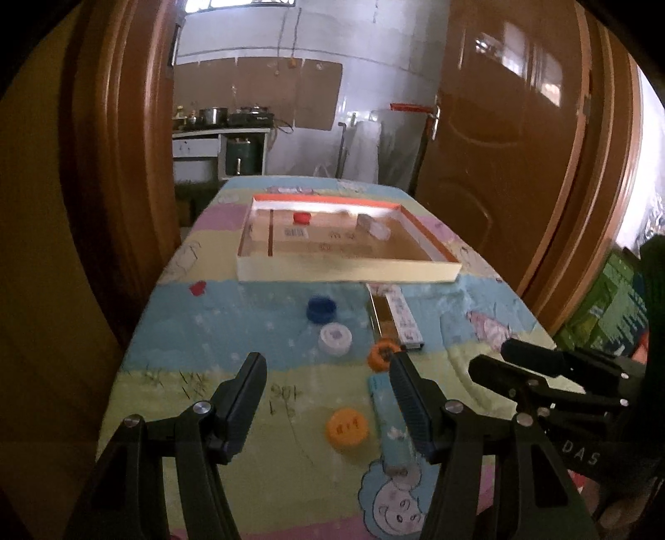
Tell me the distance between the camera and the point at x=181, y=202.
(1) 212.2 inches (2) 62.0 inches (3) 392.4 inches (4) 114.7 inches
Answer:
2
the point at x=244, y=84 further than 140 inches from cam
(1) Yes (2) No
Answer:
2
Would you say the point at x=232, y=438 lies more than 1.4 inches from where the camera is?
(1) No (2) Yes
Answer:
2
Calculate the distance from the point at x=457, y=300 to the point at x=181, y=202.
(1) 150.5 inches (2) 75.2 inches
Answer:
2
